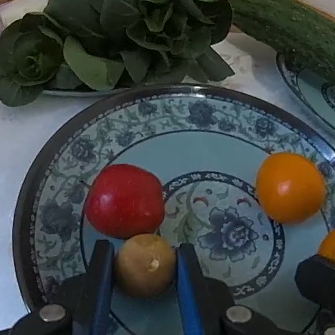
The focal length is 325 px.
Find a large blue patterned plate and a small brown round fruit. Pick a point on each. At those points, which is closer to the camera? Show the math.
Large blue patterned plate: pixel (70, 146), depth ≈ 15.4 cm
Small brown round fruit: pixel (145, 265), depth ≈ 10.9 cm
Comparison: 10.9 < 15.4
Closer to the camera: small brown round fruit
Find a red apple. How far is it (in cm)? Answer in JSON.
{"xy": [124, 201], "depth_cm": 11.8}
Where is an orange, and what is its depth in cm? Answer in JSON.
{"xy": [290, 186], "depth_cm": 13.0}
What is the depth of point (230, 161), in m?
0.172
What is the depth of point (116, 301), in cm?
11.8
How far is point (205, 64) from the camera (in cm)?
21.4
